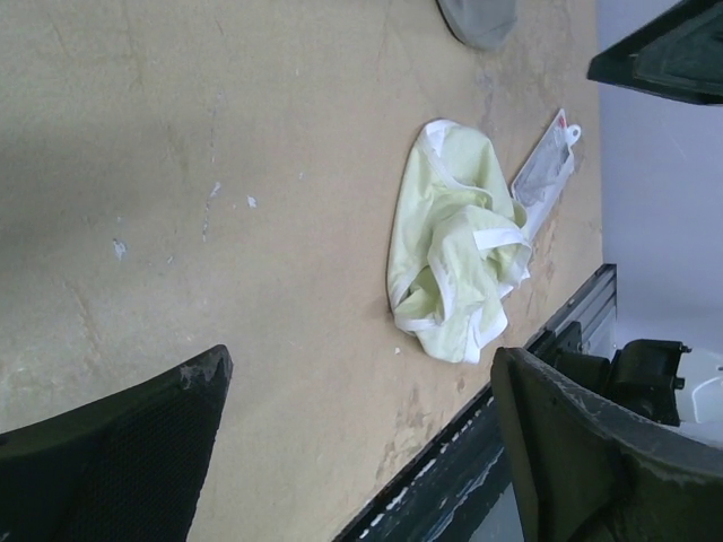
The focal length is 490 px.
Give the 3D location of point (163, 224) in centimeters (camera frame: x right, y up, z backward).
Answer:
(-9.0, 2.1, -22.8)

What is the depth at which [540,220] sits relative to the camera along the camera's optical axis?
54.5 cm

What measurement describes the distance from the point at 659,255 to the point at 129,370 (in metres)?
0.762

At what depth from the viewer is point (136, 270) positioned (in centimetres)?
22.1

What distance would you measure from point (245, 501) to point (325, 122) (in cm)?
22.4

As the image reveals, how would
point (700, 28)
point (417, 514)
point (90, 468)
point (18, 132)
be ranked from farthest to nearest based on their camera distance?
point (417, 514) > point (700, 28) > point (18, 132) > point (90, 468)

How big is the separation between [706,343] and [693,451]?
0.810 meters

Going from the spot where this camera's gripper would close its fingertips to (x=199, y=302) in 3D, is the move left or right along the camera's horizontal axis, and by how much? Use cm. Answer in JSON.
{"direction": "left", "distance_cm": 8.2}

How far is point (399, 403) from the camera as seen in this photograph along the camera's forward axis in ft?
1.221

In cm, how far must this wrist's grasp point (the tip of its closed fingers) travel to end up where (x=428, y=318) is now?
18.9

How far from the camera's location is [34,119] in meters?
0.189

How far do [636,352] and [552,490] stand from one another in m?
0.479

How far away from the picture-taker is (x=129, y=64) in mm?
213

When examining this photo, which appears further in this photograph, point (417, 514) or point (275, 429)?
point (417, 514)

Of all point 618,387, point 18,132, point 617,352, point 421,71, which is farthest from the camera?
point 617,352

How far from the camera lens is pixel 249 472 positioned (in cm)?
27.3

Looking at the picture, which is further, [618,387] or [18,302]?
[618,387]

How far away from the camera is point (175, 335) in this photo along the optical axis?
236mm

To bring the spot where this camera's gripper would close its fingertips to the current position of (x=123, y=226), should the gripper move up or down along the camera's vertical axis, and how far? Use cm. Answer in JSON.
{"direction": "up", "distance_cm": 4.5}

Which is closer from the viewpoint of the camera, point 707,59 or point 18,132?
point 18,132

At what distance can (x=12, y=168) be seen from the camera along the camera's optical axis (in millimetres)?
186

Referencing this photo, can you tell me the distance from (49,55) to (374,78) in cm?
19.1

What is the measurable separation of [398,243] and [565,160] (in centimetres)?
35.0

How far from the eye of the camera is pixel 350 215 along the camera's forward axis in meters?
0.318

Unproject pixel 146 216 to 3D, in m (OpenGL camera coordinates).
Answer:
(-0.095, 0.024, -0.222)

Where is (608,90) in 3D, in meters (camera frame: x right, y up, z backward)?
(0.369, 0.269, -0.698)

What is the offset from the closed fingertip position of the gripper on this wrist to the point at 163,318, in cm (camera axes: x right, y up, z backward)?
(-9.4, 0.4, -8.3)
